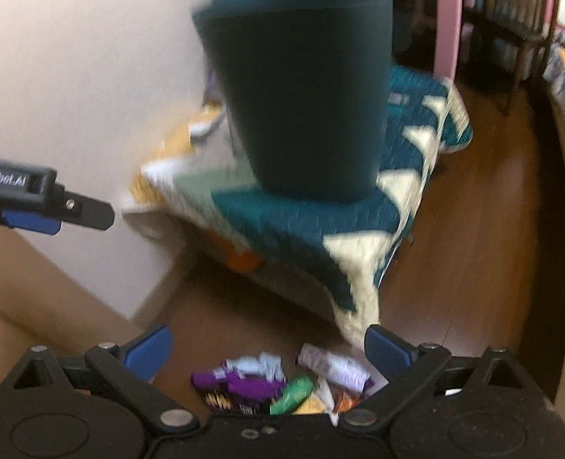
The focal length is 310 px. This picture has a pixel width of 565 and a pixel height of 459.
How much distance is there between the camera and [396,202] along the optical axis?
428 millimetres

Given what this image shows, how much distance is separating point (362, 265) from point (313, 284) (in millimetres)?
278

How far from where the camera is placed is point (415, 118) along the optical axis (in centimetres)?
53.5

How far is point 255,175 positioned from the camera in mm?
467

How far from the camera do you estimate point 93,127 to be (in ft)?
1.562

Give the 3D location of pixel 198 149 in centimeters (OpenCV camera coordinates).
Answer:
(-16.2, -15.8, 57.3)

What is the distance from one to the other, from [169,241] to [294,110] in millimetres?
549

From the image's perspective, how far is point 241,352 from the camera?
71.7cm

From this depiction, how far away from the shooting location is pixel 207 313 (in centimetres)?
79.2

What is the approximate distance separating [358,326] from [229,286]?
0.497 metres

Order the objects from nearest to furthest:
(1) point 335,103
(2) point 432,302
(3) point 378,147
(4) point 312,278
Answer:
1. (1) point 335,103
2. (3) point 378,147
3. (4) point 312,278
4. (2) point 432,302

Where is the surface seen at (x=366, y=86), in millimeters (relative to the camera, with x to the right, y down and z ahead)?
(86, -149, 287)

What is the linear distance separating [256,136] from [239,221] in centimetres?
13.9

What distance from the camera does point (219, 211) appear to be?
0.486m

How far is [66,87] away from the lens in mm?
397

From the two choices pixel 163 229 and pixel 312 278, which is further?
pixel 163 229

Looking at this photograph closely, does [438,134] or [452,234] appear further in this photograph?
[452,234]

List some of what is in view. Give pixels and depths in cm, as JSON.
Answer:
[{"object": "wooden floor", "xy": [464, 285], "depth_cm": 71.0}, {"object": "dark bin", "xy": [302, 97], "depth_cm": 31.1}]
